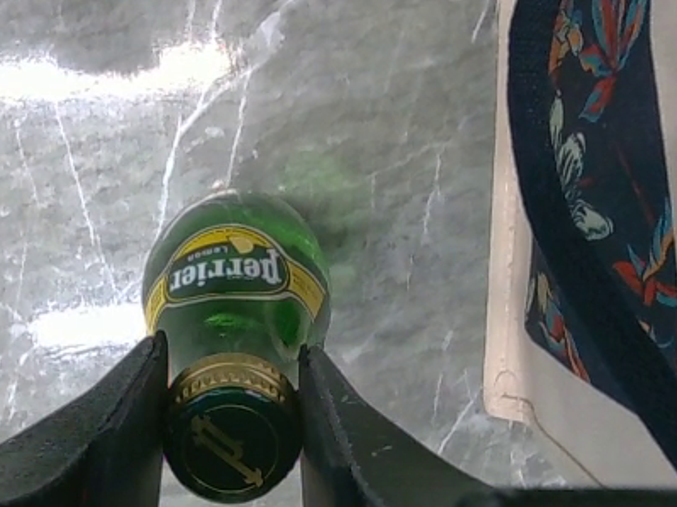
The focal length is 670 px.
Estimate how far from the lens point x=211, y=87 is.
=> 328 mm
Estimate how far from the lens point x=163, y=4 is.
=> 319 mm
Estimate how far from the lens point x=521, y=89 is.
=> 221 mm
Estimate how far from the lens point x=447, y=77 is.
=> 341 mm
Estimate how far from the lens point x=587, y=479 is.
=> 283 mm
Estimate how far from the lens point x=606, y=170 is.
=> 227 mm
